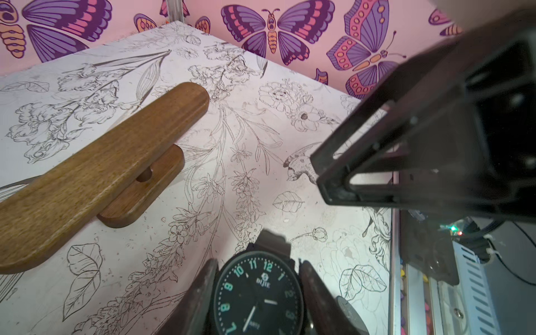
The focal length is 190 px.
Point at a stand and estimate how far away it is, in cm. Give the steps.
Location: (101, 168)
Edges: (81, 149), (130, 223)
Apparent size = sqrt((130 - 81)^2 + (223 - 149)^2) = 89 px
True size: about 9.2 cm
Distance from the camera = focal length * true size / apparent size = 190 * 9.2 / 89 = 19.6 cm
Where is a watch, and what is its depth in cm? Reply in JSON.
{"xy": [258, 296], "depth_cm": 8.0}
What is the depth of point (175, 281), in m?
0.21
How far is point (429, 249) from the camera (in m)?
0.27
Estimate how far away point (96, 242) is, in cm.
21.4
